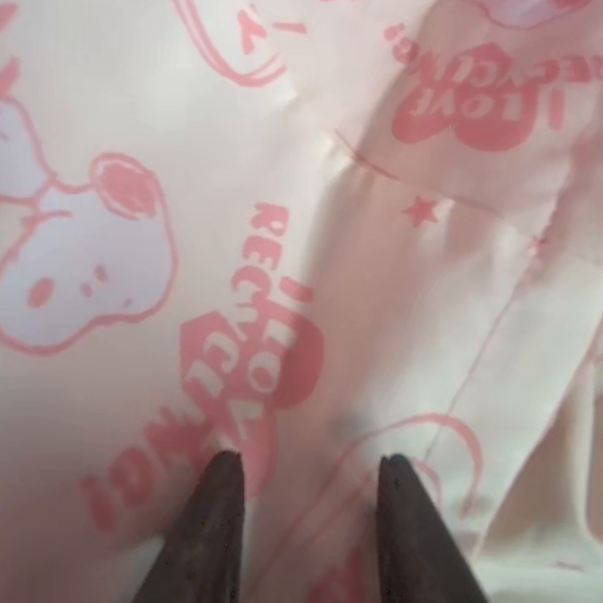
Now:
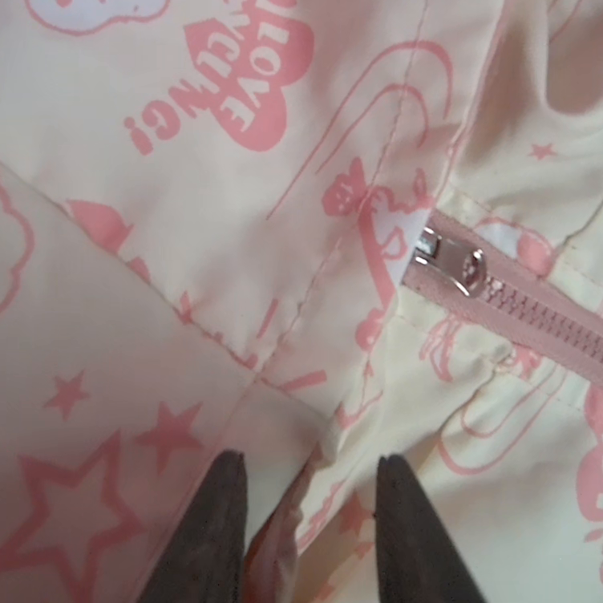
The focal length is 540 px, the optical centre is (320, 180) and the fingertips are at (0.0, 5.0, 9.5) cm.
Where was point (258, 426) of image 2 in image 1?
out of view
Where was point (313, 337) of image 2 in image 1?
out of view
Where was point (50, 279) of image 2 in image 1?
out of view
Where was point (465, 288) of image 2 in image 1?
out of view
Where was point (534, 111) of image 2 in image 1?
[568, 527]
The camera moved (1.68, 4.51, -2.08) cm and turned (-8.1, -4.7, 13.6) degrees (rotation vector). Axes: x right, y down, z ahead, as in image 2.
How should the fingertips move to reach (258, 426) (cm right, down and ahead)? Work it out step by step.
Same point in image 1: out of view, so can't triangulate
Depth by eye ≈ 10.5 cm
Right of the camera ≈ -1.2 cm
Down from the camera ≈ 4.5 cm
From the fingertips = (right, down, depth) - fingertips = (-1.2, 4.5, 10.5) - (0.0, 5.0, 9.5) = (-1.2, -0.5, 1.0) cm
Between the fingers? maybe
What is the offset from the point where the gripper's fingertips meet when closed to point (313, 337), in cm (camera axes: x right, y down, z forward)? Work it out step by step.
Same point in image 1: out of view, so can't triangulate
Depth by eye ≈ 10.7 cm
Right of the camera ≈ -0.1 cm
Down from the camera ≈ 2.9 cm
From the fingertips = (right, down, depth) - fingertips = (-0.1, 2.9, 10.7) - (0.0, 5.0, 9.5) = (-0.1, -2.1, 1.2) cm
Between the fingers? no
